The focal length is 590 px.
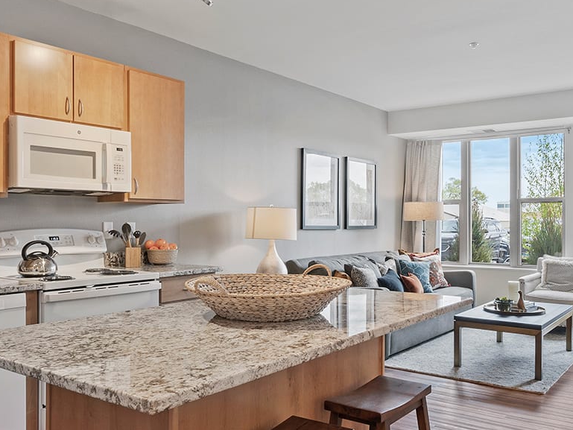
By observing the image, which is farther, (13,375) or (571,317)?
(571,317)

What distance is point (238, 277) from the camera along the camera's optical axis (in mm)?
2320

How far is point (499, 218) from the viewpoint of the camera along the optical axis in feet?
24.9

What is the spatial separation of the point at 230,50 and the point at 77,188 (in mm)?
1987

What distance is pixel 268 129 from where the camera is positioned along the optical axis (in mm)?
5542

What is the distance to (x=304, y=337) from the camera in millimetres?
1655

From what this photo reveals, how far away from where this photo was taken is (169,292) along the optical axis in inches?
147

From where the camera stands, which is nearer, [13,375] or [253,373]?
[253,373]

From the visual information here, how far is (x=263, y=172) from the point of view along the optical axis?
5456mm

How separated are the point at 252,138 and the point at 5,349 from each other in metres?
4.00

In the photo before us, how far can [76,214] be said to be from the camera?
3.82m

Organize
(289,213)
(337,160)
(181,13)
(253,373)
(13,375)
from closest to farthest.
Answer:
1. (253,373)
2. (13,375)
3. (181,13)
4. (289,213)
5. (337,160)

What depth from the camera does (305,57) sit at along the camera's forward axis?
5.12m

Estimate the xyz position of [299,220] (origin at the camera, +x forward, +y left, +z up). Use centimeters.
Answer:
(593, -12, -7)

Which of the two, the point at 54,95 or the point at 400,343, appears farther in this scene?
the point at 400,343

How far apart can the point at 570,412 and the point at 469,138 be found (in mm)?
4604

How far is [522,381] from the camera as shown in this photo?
4.33m

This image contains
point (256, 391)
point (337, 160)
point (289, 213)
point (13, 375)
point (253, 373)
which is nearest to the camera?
point (253, 373)

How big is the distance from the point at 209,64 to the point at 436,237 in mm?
4298

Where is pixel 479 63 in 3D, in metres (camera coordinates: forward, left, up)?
(5.34, -1.67, 1.30)

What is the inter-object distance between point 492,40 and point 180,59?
7.81 ft

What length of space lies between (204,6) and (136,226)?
154cm

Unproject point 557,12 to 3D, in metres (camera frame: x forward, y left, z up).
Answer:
(4.09, -1.78, 1.32)
